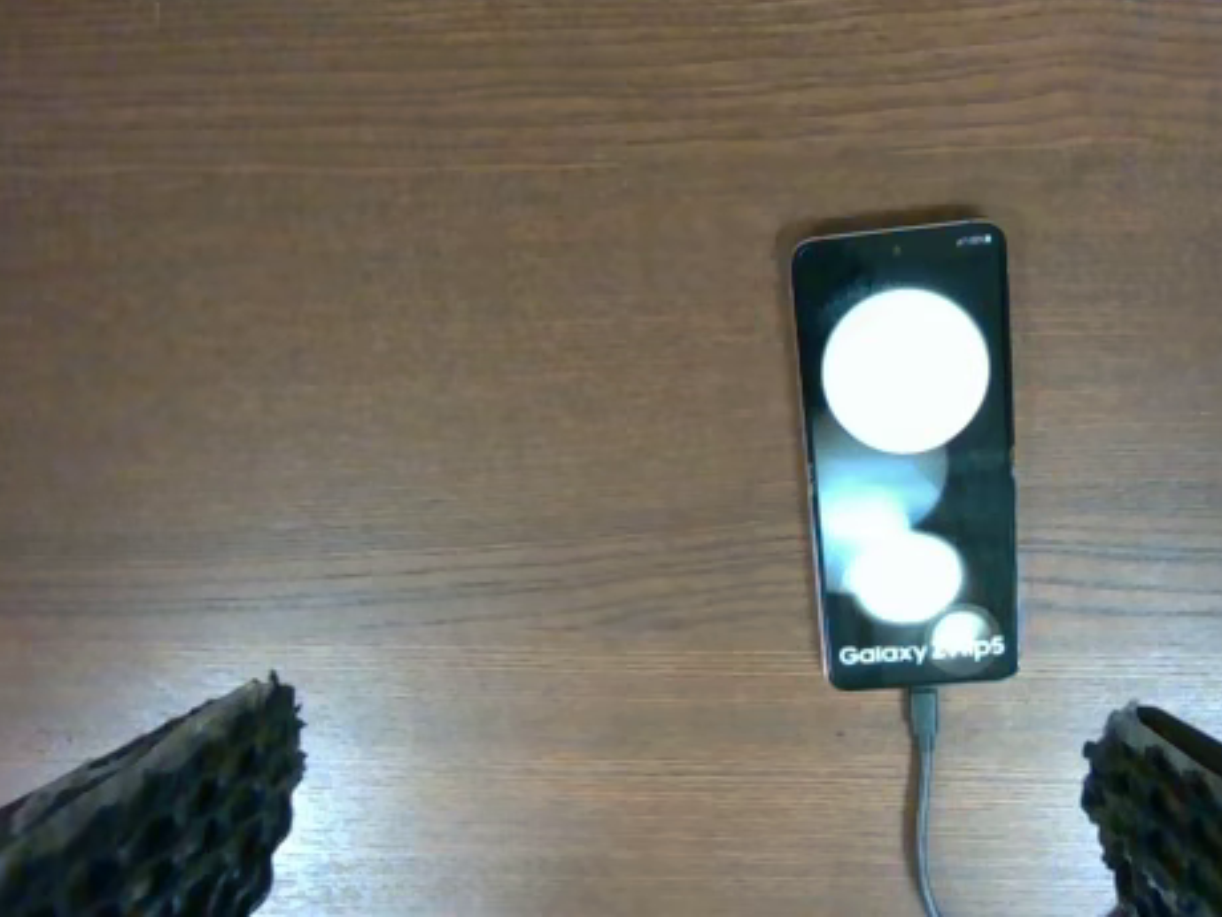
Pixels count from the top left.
the phone at (904, 349) actual length - 16.4 centimetres
grip width for the phone at (904, 349) - 7.1 centimetres
the phone at (904, 349) depth value - 29.3 centimetres
